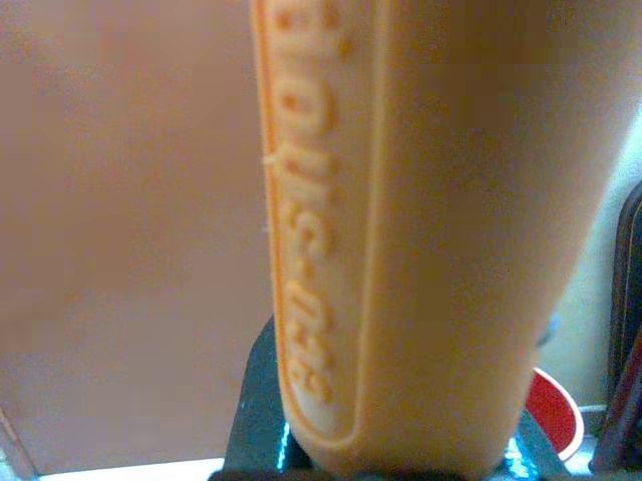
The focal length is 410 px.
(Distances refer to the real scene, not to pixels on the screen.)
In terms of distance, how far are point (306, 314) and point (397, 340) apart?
16mm

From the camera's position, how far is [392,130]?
49mm

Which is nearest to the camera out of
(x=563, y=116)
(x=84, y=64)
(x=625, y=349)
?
(x=563, y=116)

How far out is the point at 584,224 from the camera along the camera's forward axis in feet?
0.176

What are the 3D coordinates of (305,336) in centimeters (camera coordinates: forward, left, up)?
(6.7, 0.4, -1.6)

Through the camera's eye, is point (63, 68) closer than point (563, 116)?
No

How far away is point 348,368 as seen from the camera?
0.064 m

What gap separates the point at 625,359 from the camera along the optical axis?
774 millimetres

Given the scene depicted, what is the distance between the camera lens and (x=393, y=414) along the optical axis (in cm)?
6.3

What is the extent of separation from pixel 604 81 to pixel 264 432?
72 millimetres

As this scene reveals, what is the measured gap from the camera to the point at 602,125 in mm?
47

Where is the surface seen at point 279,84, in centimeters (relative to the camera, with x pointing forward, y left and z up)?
(5.6, 0.7, 2.2)

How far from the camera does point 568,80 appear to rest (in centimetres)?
4.4

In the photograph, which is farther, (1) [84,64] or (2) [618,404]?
(2) [618,404]

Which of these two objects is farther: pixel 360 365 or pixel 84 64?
pixel 84 64

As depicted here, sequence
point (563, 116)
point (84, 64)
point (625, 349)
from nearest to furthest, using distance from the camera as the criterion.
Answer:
point (563, 116)
point (84, 64)
point (625, 349)

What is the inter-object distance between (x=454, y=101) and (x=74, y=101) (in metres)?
0.692

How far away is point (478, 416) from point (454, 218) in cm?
3.3

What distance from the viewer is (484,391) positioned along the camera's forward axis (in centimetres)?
6.1

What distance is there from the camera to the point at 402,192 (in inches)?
2.02

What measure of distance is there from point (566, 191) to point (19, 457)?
3.937 ft

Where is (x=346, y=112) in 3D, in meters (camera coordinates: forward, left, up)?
(0.051, -0.002, 0.016)
